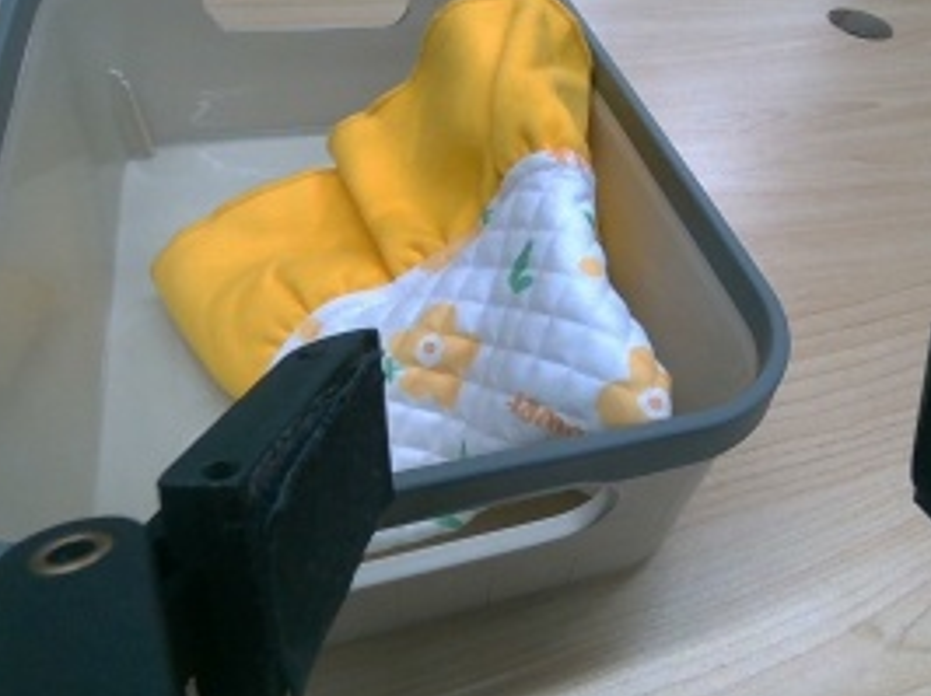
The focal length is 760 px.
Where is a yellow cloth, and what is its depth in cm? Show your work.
Position in the image: (330, 232)
Edge pixels: (171, 316), (582, 37)
Apparent size = √((582 − 171)² + (316 − 37)²) = 497 px
Actual size ≈ 16.8 cm
Distance = focal length × actual size ÷ apparent size = 760 × 16.8 ÷ 497 = 25.7 cm
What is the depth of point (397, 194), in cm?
25.8
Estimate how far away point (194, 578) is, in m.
0.065
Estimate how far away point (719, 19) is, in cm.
52.5
